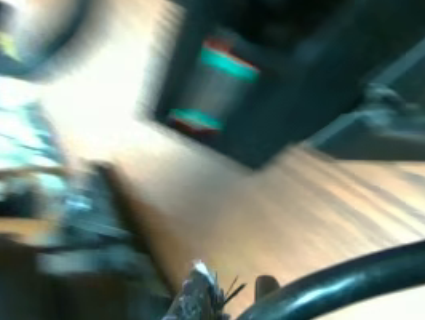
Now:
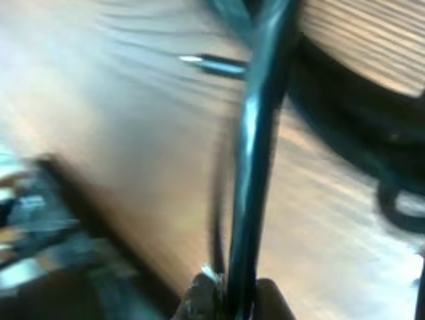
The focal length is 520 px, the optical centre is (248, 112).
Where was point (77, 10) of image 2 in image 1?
hidden
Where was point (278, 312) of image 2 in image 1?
on the gripper
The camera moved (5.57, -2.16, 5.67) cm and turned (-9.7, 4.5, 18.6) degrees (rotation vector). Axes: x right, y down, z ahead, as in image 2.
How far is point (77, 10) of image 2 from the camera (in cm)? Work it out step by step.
Match in image 1: hidden, so can't triangulate
Estimated depth ≈ 32.1 cm
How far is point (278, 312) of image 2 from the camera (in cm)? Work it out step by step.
Match in image 1: it moves with the camera, so can't triangulate
Estimated depth ≈ 7.7 cm
